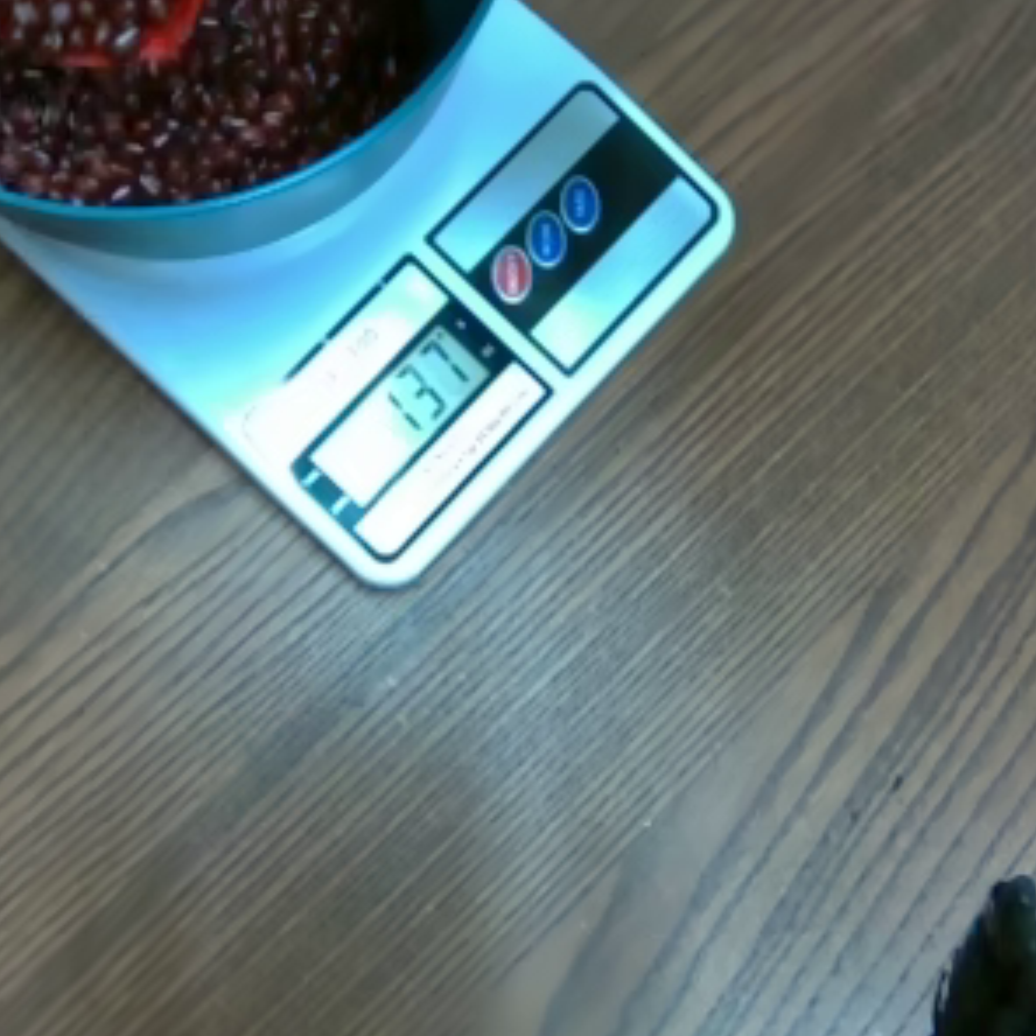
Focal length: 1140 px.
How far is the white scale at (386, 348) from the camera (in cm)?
32.6
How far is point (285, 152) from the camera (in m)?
0.28
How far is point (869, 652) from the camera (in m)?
0.32
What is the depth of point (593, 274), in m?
0.32
